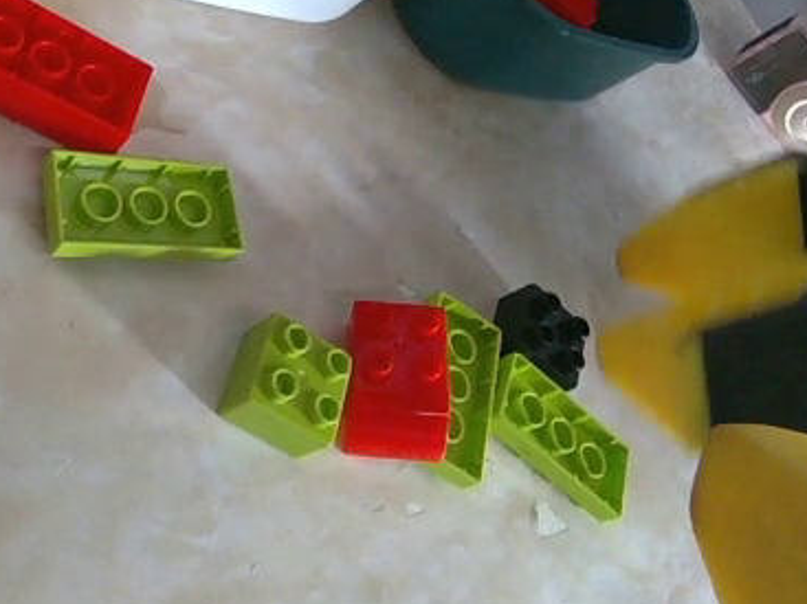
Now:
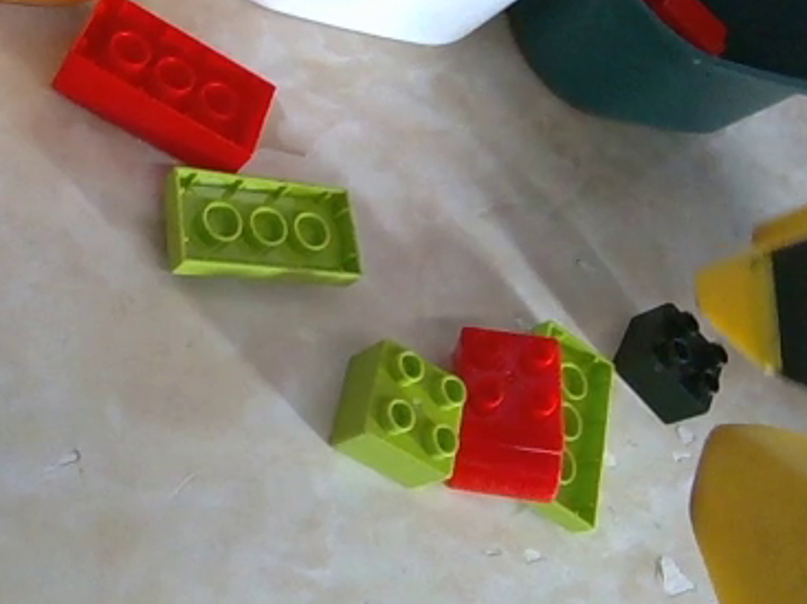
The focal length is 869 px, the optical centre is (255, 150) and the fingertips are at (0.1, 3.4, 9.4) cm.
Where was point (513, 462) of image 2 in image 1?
[402, 425]
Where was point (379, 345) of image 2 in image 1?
[268, 320]
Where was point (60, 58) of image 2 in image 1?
out of view
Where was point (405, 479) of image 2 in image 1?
[290, 448]
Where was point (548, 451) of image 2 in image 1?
[437, 413]
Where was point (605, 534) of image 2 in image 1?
[485, 484]
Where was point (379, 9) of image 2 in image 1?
out of view
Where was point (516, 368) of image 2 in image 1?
[405, 337]
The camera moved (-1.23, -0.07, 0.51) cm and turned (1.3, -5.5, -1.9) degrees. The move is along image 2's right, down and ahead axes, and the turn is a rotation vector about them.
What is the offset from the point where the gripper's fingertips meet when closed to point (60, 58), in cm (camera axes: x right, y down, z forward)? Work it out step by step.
Match in image 1: out of view, so can't triangulate
Depth ≈ 27.9 cm
Right of the camera = (x − centre x) × depth / focal length = (60 − 255) × 27.9 / 869 = -6.3 cm
Down from the camera = (y − centre y) × depth / focal length = (58 − 150) × 27.9 / 869 = -3.0 cm
From the fingertips = (right, down, depth) − fingertips = (-6.3, -3.0, 27.9) − (0.1, 3.4, 9.4) = (-6.4, -6.4, 18.5) cm
Between the fingers? no
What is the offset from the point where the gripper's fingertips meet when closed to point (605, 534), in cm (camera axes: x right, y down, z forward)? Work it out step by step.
Match in image 1: (485, 484)
Lens distortion: too large to triangulate
Depth ≈ 29.1 cm
Right of the camera ≈ 11.9 cm
Down from the camera ≈ 13.1 cm
From the fingertips = (right, down, depth) − fingertips = (11.9, 13.1, 29.1) − (0.1, 3.4, 9.4) = (11.8, 9.7, 19.7) cm
Between the fingers? no
